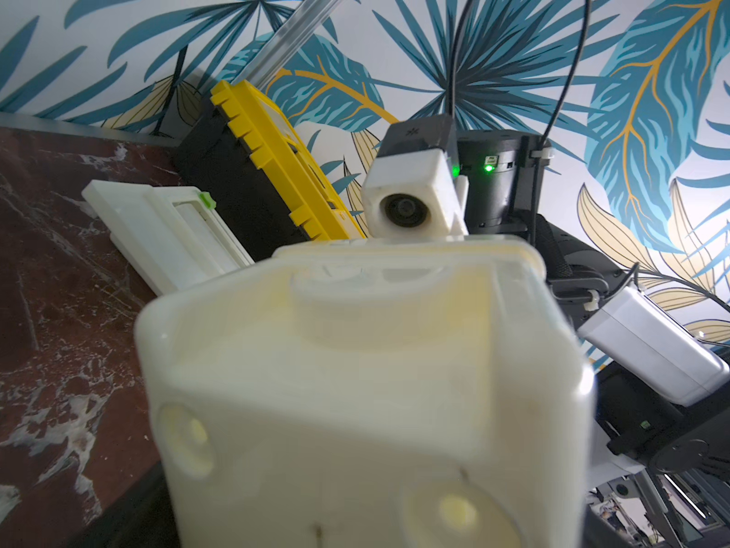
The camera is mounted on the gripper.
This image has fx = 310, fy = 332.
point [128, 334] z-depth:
28.1 centimetres
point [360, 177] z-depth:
64.6 centimetres
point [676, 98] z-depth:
57.6 centimetres
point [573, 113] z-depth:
59.3 centimetres
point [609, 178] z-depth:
62.0 centimetres
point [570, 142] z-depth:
60.7 centimetres
